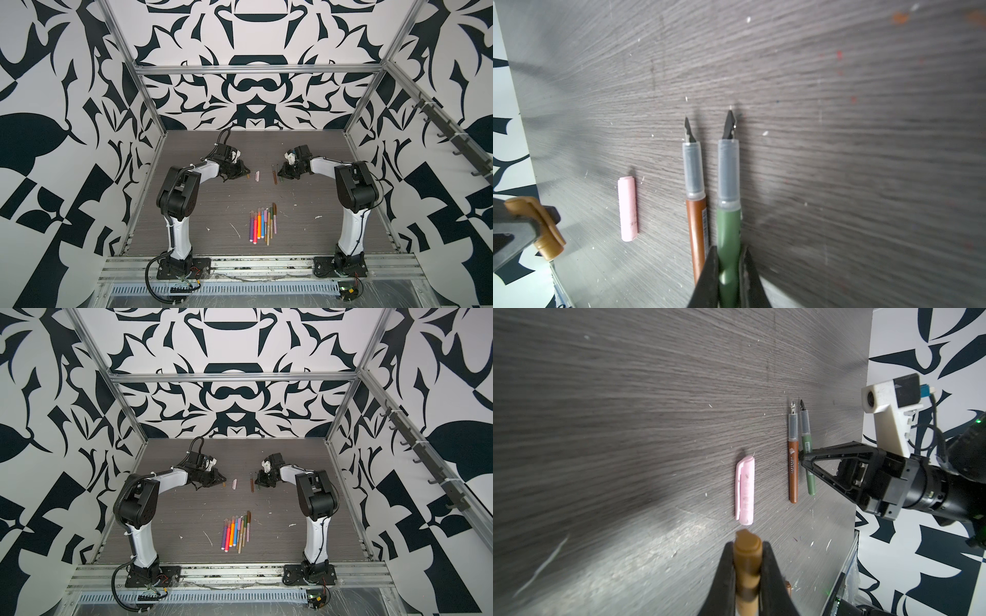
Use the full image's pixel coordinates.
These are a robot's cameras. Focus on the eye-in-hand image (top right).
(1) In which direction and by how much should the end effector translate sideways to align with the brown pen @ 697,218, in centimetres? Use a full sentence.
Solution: The horizontal offset in the image from the tool tip to the brown pen @ 697,218 is 1.8 cm left.
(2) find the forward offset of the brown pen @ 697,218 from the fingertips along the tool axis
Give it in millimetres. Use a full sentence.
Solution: Along the tool axis, the brown pen @ 697,218 sits beyond the tool tip by 13 mm.
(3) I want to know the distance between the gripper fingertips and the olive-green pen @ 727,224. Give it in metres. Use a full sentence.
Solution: The distance from the fingertips to the olive-green pen @ 727,224 is 0.026 m.
